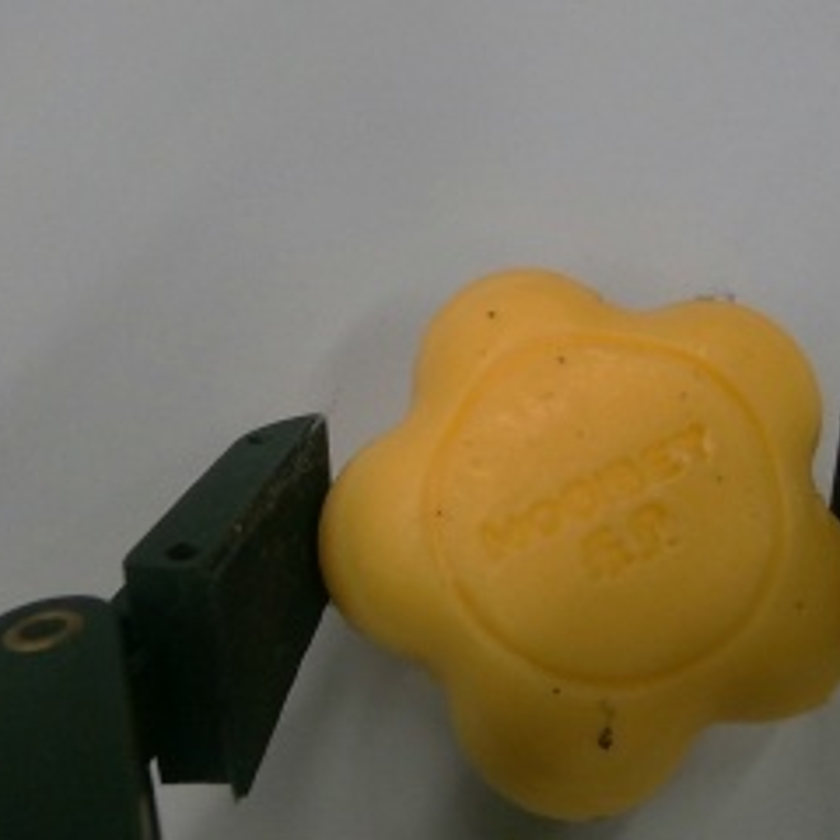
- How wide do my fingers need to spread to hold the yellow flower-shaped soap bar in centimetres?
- 4.7 centimetres
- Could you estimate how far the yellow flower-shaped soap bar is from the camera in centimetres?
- 8.0 centimetres
